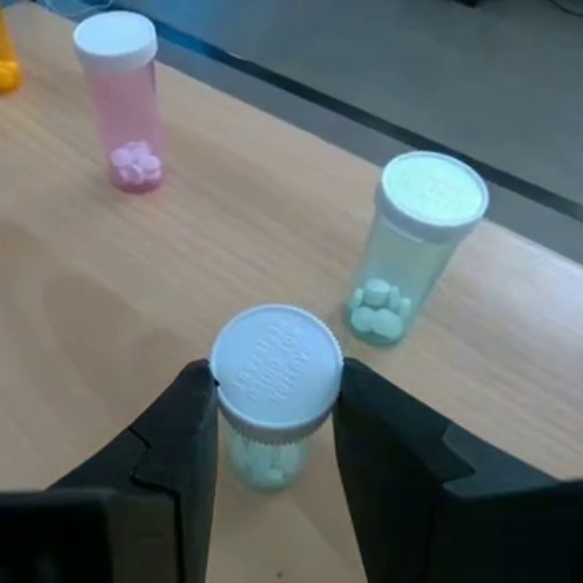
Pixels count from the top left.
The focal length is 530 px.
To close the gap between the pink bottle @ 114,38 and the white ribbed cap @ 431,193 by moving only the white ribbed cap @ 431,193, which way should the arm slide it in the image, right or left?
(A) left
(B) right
A
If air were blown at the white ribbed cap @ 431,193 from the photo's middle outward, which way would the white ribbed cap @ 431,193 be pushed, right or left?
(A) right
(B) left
A
